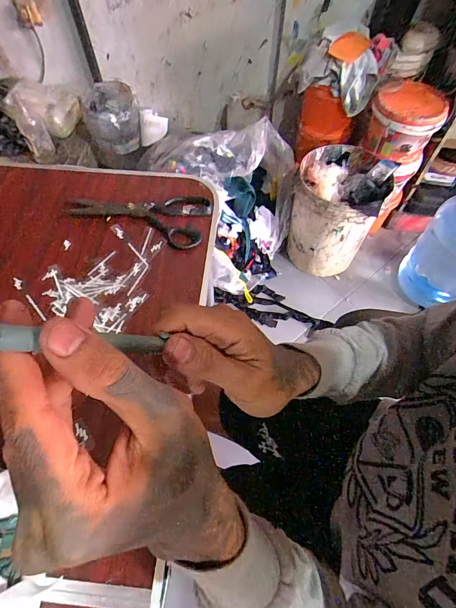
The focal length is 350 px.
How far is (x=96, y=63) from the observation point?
1276 millimetres

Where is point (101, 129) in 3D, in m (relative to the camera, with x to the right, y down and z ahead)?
(-0.484, -0.666, 1.319)

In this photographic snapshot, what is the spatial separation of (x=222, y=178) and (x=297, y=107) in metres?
0.316

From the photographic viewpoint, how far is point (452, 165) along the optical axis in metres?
1.151

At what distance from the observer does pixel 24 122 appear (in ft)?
4.123

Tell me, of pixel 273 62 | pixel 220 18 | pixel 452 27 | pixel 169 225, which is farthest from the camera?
pixel 273 62

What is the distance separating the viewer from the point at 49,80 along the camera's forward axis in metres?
1.309

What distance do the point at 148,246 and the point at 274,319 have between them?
72.4cm

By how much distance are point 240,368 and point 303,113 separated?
108.6 cm

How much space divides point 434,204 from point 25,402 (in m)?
1.450

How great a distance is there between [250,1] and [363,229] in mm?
792

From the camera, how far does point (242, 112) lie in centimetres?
134.7

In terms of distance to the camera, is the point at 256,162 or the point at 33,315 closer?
the point at 33,315

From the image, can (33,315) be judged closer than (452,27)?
Yes

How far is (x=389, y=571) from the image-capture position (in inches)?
11.20

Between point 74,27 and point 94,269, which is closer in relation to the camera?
point 94,269

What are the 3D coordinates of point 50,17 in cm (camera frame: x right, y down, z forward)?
(-57.5, -92.8, 112.1)

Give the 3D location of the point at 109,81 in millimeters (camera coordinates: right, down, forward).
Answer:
(-456, -857, 1333)

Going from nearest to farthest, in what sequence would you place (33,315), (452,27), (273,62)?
1. (33,315)
2. (452,27)
3. (273,62)

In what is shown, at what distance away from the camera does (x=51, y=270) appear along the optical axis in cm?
51.9

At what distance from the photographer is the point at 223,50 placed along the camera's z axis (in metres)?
1.225

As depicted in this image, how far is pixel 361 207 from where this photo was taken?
1.011 meters

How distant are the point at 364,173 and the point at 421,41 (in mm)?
367
